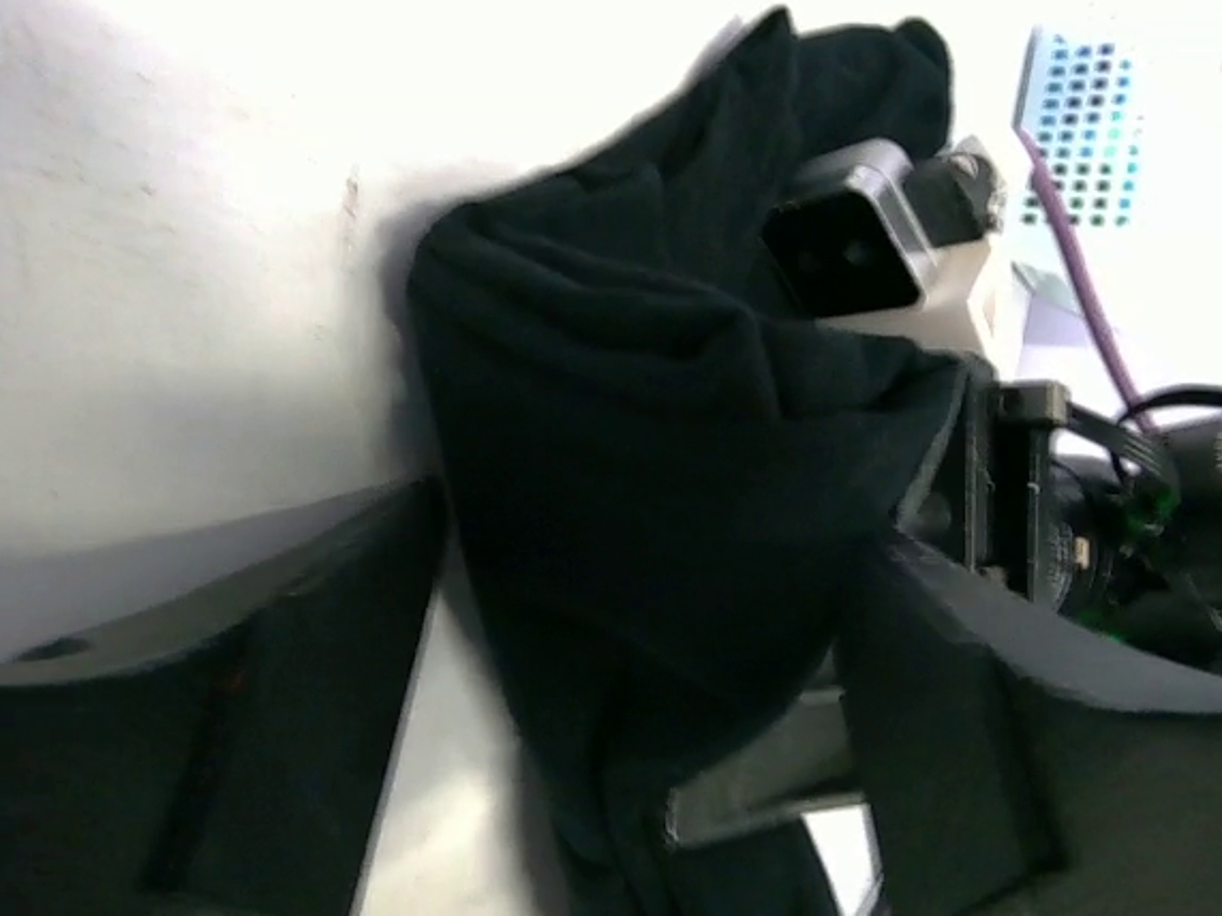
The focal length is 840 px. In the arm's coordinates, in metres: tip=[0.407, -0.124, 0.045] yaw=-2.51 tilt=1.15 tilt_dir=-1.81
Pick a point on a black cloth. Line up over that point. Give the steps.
Black cloth: at (673, 454)
Where the gripper would land: (483, 473)
Error right in the picture: about -0.013 m (measured parallel to the ground, though from here the point appears right of the landing spot)
Error up in the picture: about 0.016 m
Picture right, in the arm's axes = (cos(yaw), sin(yaw)) = (cos(-2.51), sin(-2.51)) = (-0.807, -0.590)
Picture up, in the arm's axes = (-sin(yaw), cos(yaw)) = (0.590, -0.807)
Move = error right * picture right + error up * picture up = -0.013 * (-0.807, -0.590) + 0.016 * (0.590, -0.807) = (0.020, -0.005) m
Goal = tip + move = (0.407, -0.124) + (0.020, -0.005) = (0.427, -0.129) m
Length of the move = sqrt(0.020^2 + (-0.005)^2) = 0.021 m
Already lined up (within 0.02 m)? 0.021 >= 0.02, so no
